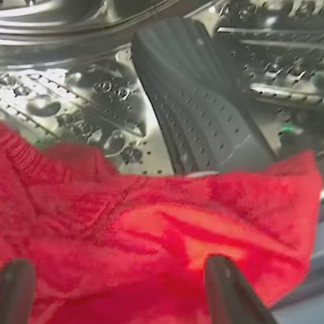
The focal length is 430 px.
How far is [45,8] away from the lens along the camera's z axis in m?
0.352

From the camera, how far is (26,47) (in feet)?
1.165

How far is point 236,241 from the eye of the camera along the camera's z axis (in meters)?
0.128

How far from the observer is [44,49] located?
35.8cm

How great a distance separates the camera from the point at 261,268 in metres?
0.130
